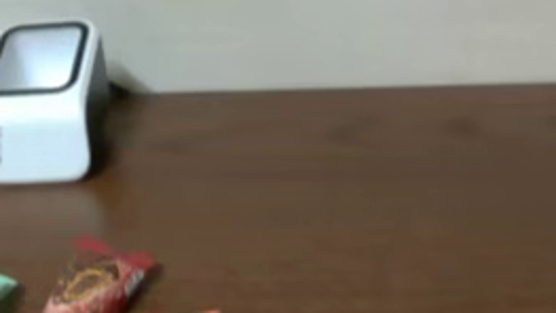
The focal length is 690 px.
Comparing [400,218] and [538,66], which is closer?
[400,218]

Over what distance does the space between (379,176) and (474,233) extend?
0.084 meters

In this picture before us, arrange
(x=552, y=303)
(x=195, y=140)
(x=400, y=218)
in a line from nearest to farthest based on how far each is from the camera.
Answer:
(x=552, y=303)
(x=400, y=218)
(x=195, y=140)

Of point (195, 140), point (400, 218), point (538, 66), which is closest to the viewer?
point (400, 218)

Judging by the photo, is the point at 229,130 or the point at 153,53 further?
the point at 153,53

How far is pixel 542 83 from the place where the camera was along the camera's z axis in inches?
23.42

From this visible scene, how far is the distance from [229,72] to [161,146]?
116 millimetres

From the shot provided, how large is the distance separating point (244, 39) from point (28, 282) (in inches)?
11.61

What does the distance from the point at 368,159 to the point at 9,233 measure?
251mm

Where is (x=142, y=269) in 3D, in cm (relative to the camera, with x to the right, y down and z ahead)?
(-7.5, 6.3, 37.3)

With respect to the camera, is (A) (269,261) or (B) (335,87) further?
(B) (335,87)

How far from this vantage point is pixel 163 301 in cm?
36.8

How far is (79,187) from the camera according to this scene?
1.582 feet

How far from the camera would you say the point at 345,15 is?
1.907 feet

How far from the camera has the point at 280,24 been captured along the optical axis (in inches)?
23.14

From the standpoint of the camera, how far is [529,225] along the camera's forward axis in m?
0.415

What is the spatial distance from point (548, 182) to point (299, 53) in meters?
0.237

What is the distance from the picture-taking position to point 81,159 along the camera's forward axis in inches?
18.69

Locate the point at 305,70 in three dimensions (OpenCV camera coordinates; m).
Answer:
(0.023, -0.074, 0.606)

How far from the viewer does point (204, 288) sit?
376 mm

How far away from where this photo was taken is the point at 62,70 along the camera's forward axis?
0.495 m

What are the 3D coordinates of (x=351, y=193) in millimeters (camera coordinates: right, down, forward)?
(48, 25, 456)

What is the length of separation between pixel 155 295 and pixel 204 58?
28.4cm
